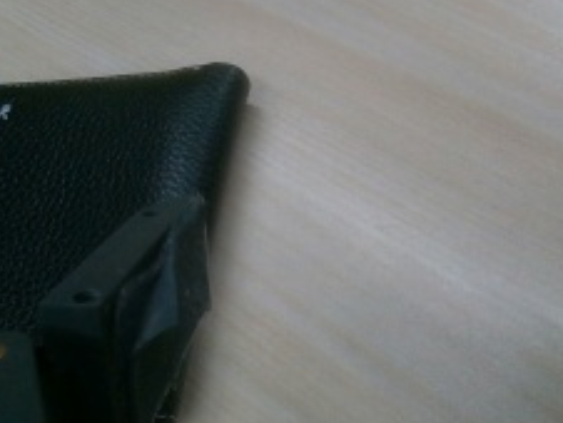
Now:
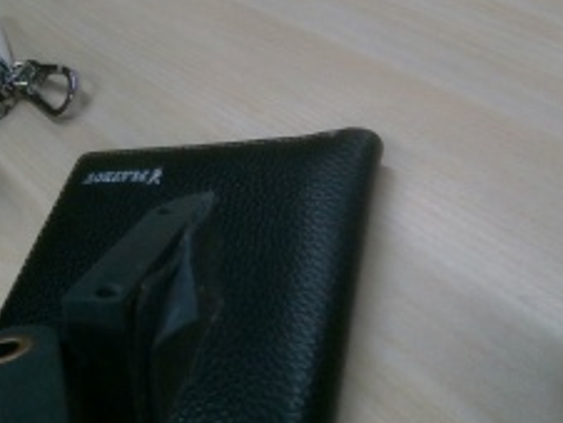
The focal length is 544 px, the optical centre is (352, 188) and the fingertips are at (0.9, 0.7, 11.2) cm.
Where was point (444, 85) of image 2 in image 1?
[316, 28]
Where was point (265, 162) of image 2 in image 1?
[124, 97]
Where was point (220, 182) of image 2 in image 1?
[75, 116]
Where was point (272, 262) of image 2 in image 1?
[126, 193]
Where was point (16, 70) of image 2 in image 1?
out of view
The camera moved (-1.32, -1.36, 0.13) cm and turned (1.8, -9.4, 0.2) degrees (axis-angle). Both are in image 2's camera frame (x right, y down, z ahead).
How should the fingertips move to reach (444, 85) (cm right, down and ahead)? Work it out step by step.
In image 1: (316, 28)
Lens distortion: small
With the camera's turn undone = (316, 28) rotated by (-1.8, 9.4, -0.2) degrees = (405, 46)
Parallax in x = 405 − 444 = -39 px
Pixels from centre = 405 − 352 = 53 px
Depth = (focal length × move right − pixels from centre × move ahead) ÷ parallax = (544 × (-1.32) − 53 × 0.13) ÷ (-39) = (-718.08 − 6.89) ÷ (-39) = -724.97 ÷ (-39) = 18.6 cm
Right of the camera = (x − centre x) × depth ÷ focal length = (444 − 352) × 18.6 ÷ 544 = 3.1 cm
Down from the camera = (y − centre y) × depth ÷ focal length = (85 − 188) × 18.6 ÷ 544 = -3.5 cm
Offset = (right, down, depth) − fingertips = (3.1, -3.5, 18.6) − (0.9, 0.7, 11.2) = (2.2, -4.2, 7.4) cm
Between the fingers? no
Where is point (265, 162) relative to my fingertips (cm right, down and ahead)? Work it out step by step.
In image 1: (124, 97)
Lens distortion: small
With the camera's turn undone = (124, 97) rotated by (-1.8, 9.4, -0.2) degrees = (224, 119)
Parallax in y = 119 − 162 = -43 px
Pixels from centre = 119 − 188 = -69 px
Depth = (focal length × move down − pixels from centre × move ahead) ÷ parallax = (544 × (-1.36) − (-69) × 0.13) ÷ (-43) = (-739.84 − (-8.97)) ÷ (-43) = -730.87 ÷ (-43) = 17.0 cm
Right of the camera = (x − centre x) × depth ÷ focal length = (265 − 352) × 17.0 ÷ 544 = -2.7 cm
Down from the camera = (y − centre y) × depth ÷ focal length = (162 − 188) × 17.0 ÷ 544 = -0.8 cm
Offset = (right, down, depth) − fingertips = (-2.7, -0.8, 17.0) − (0.9, 0.7, 11.2) = (-3.6, -1.5, 5.8) cm
Between the fingers? no
